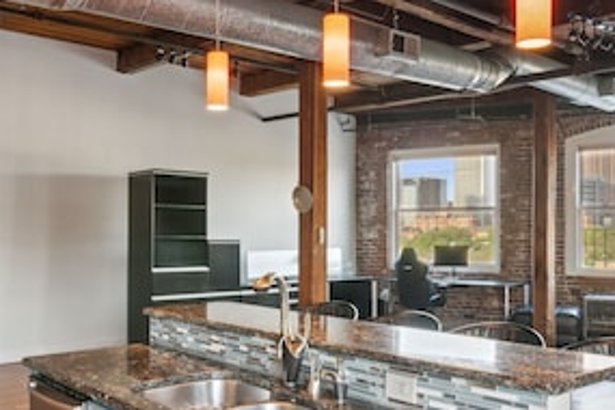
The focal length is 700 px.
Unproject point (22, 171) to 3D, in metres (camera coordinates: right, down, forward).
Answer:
(-2.71, -0.31, 6.60)

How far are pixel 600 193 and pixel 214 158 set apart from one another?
459 centimetres

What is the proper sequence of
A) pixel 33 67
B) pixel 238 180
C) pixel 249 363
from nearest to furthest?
pixel 249 363 < pixel 33 67 < pixel 238 180

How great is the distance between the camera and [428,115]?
9312 millimetres

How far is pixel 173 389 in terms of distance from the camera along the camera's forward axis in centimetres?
246

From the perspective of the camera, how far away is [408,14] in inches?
222

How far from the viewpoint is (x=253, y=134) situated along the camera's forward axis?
8550 mm

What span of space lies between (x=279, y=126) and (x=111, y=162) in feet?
7.86

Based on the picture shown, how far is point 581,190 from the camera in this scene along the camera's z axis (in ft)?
27.9

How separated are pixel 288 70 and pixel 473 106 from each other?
261cm

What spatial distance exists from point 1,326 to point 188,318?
4175mm

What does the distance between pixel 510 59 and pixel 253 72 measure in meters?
3.09

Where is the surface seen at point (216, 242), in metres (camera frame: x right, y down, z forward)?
(-0.95, 0.40, 7.24)

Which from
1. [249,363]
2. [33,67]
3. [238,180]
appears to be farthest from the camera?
[238,180]

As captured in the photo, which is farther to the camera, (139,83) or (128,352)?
(139,83)

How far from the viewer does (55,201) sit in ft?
22.4

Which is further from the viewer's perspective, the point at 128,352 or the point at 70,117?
the point at 70,117

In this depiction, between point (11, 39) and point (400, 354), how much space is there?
575 centimetres

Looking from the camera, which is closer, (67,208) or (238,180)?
(67,208)

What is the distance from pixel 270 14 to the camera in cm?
403

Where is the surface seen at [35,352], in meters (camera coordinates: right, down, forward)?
(-2.63, 1.43, 6.62)

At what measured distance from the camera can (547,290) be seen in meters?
6.88

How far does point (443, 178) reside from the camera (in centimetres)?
944
